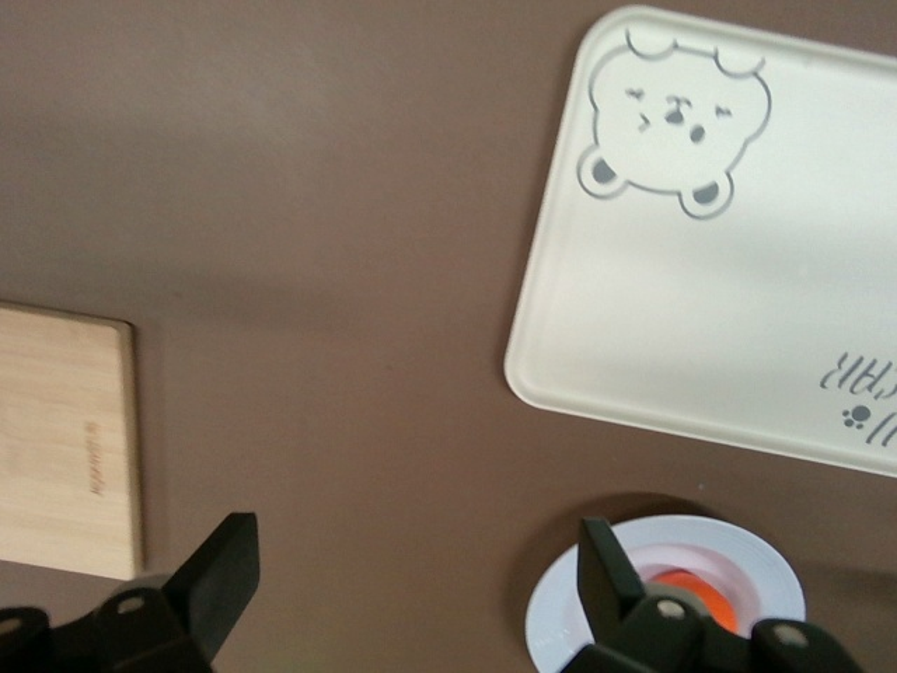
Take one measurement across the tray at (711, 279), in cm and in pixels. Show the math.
Real size ≈ 27.4 cm
Opposite edges: (696, 437), (776, 35)
Apparent size = √((776 - 696)² + (437 - 35)²) = 410 px
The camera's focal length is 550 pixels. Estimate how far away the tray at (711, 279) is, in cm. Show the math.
Depth = focal length · real size / apparent size = 550 · 27.4 / 410 = 36.8 cm
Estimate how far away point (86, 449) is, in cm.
43.7
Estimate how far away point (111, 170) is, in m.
0.379
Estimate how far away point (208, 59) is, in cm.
35.2
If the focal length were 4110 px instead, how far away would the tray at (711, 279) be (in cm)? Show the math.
Depth = focal length · real size / apparent size = 4110 · 27.4 / 410 = 274.7 cm
